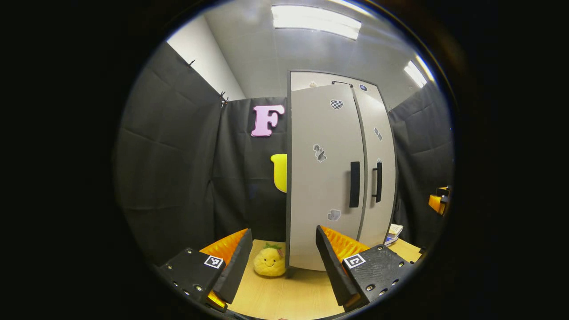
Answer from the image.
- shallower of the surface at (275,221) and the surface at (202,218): The surface at (202,218).
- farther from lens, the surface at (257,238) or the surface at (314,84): The surface at (257,238).
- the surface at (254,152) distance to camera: 1.3m.
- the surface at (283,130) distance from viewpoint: 1.3m.
